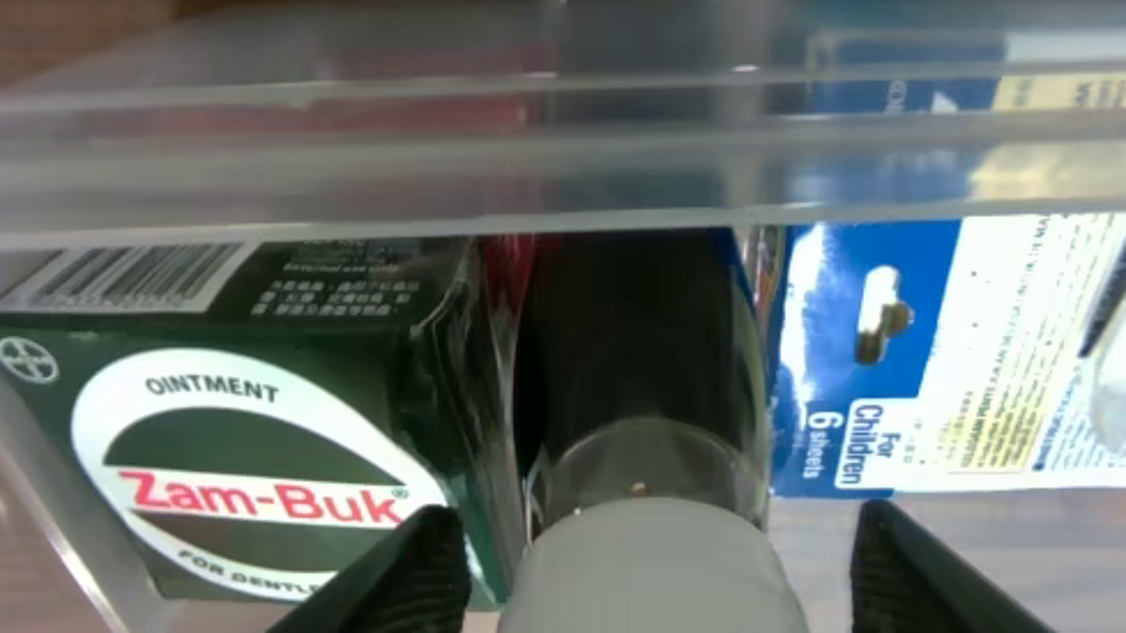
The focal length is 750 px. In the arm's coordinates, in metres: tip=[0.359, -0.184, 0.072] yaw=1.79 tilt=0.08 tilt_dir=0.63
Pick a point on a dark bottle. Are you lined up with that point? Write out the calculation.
Dark bottle: at (634, 378)
Where the gripper would land: (624, 245)
Gap right in the image ≈ 0.000 m
Gap up in the image ≈ 0.024 m, ignoring height (the point only appears below the landing spot because of the viewpoint)
Image right, in the arm's axes = (cos(yaw), sin(yaw)) = (cos(1.79), sin(1.79)) = (-0.217, 0.976)
Image up, in the arm's axes = (-sin(yaw), cos(yaw)) = (-0.976, -0.217)
Move = gap right · image right + gap up · image up = 0.000 · (-0.217, 0.976) + 0.024 · (-0.976, -0.217) = (-0.023, -0.005) m
Goal = tip + move = (0.359, -0.184) + (-0.023, -0.005) = (0.336, -0.189) m
Length of the move = √((-0.023)² + (-0.005)²) = 0.024 m
Lined up (within 0.02 m)? 0.024 ≥ 0.02, so no
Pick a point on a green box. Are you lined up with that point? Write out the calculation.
Green box: at (242, 463)
Where the gripper would land: (624, 245)
Gap right in the image ≈ -0.053 m
Gap up in the image ≈ 0.003 m
Image right, in the arm's axes = (cos(yaw), sin(yaw)) = (cos(1.79), sin(1.79)) = (-0.217, 0.976)
Image up, in the arm's axes = (-sin(yaw), cos(yaw)) = (-0.976, -0.217)
Move = gap right · image right + gap up · image up = -0.053 · (-0.217, 0.976) + 0.003 · (-0.976, -0.217) = (0.009, -0.052) m
Goal = tip + move = (0.359, -0.184) + (0.009, -0.052) = (0.368, -0.236) m
Length of the move = √(0.009² + (-0.052)²) = 0.053 m
Lined up (within 0.02 m)? 0.053 ≥ 0.02, so no
